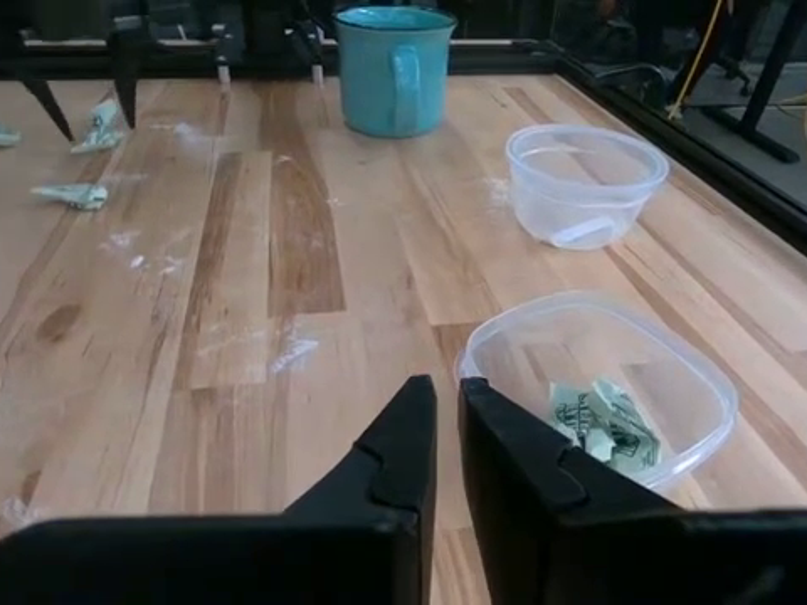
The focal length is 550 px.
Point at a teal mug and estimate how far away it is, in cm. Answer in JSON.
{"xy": [394, 36], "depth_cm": 44.9}
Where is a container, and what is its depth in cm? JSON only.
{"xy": [569, 338], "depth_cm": 29.7}
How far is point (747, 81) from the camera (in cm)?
309.7
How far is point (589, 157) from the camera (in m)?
0.401
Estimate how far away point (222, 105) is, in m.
0.568
